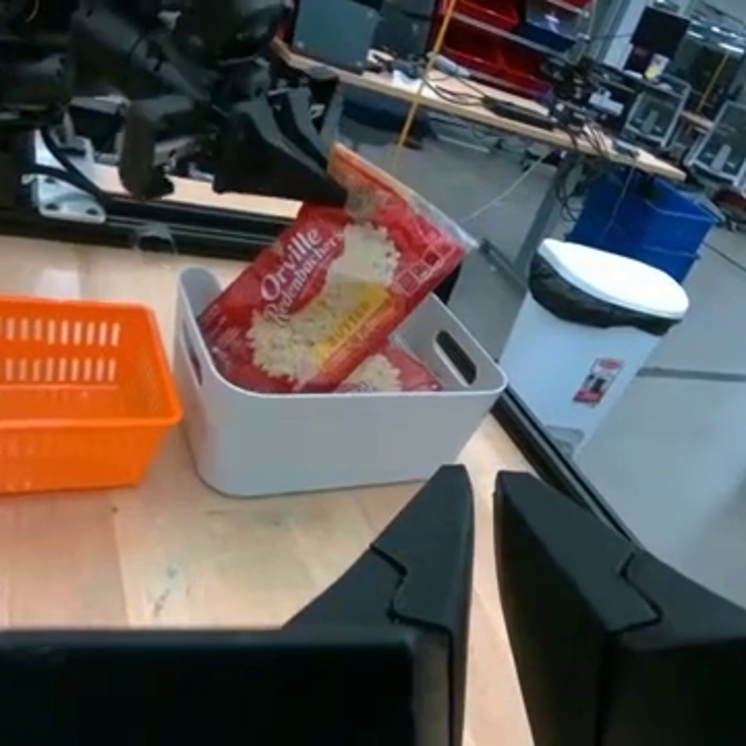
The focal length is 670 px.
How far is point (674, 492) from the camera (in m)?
2.166
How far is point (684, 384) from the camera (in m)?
2.900
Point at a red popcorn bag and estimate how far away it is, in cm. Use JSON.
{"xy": [311, 309], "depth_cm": 40.8}
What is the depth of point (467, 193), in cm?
375.6
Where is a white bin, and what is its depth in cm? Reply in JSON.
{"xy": [297, 442], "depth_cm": 37.0}
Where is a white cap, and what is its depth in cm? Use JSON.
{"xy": [620, 280], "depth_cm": 177.4}
